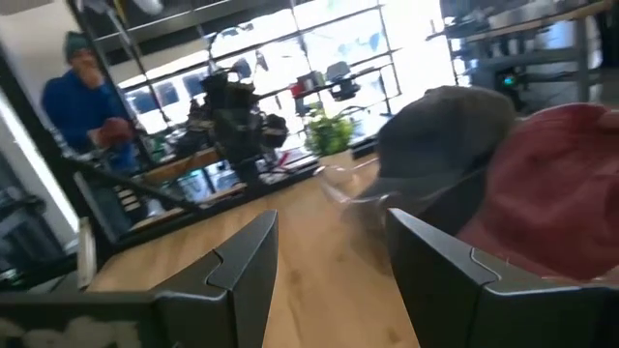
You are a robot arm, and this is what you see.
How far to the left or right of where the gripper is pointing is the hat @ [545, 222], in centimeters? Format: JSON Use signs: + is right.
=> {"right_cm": 17.5}
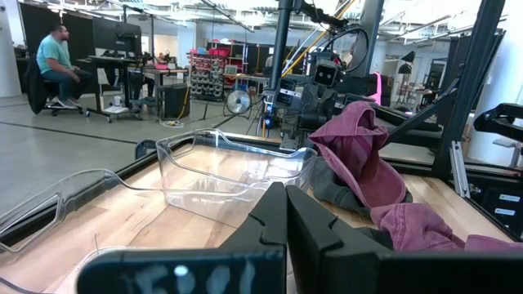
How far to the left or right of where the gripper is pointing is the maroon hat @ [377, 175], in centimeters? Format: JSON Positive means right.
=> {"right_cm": 19.8}
